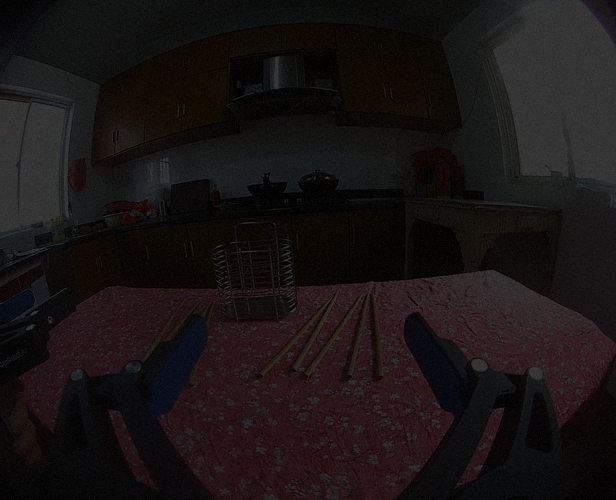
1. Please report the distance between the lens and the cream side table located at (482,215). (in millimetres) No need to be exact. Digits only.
740
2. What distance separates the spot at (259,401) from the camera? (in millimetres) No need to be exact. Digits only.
223
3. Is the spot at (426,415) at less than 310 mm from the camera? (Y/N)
Y
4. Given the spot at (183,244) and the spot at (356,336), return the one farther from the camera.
spot at (183,244)
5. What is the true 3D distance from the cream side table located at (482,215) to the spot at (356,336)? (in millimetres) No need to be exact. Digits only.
777
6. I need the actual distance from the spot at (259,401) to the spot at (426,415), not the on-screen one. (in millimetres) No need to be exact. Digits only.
183
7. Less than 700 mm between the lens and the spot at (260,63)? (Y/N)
N
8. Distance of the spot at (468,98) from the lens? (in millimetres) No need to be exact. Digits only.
1357
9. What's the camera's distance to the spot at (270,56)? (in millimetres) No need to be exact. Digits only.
1455
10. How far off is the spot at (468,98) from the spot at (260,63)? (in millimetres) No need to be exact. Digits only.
1835
